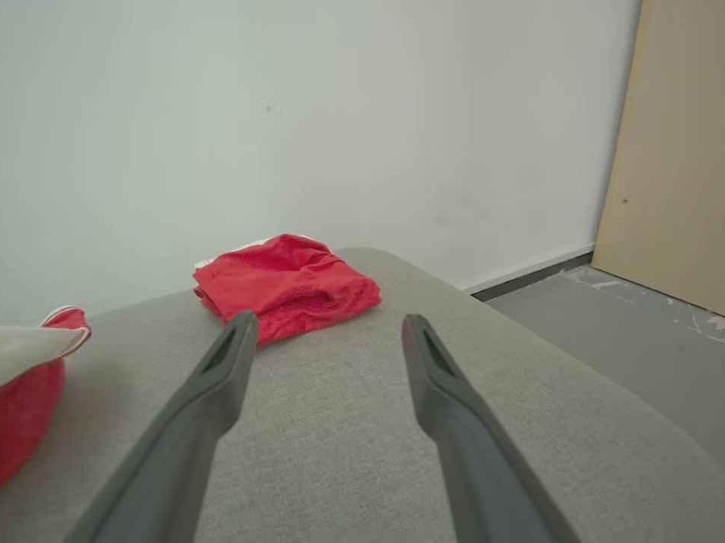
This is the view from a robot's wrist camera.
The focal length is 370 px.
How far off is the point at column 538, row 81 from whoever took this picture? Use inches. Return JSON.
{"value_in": 31.7}
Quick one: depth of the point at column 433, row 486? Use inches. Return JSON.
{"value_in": 8.1}
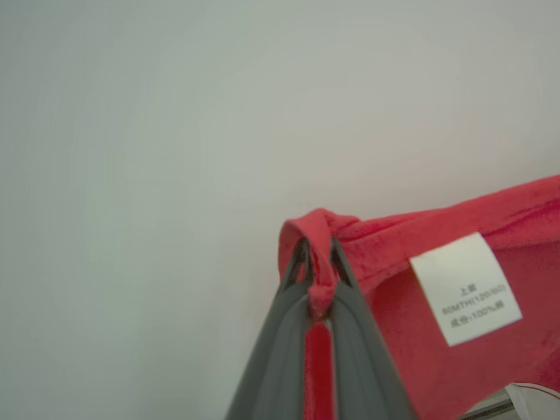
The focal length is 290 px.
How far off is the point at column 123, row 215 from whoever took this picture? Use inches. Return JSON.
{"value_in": 10.1}
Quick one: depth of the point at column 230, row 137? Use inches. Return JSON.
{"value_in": 9.1}
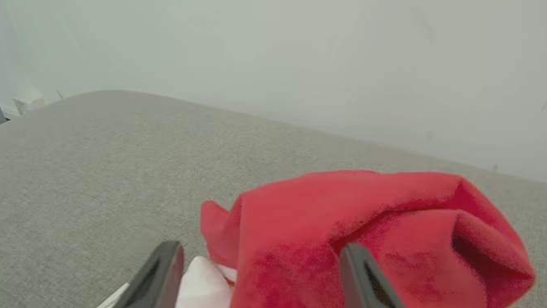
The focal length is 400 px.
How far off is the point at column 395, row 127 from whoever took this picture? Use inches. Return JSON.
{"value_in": 22.4}
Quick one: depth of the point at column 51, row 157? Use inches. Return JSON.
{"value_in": 13.9}
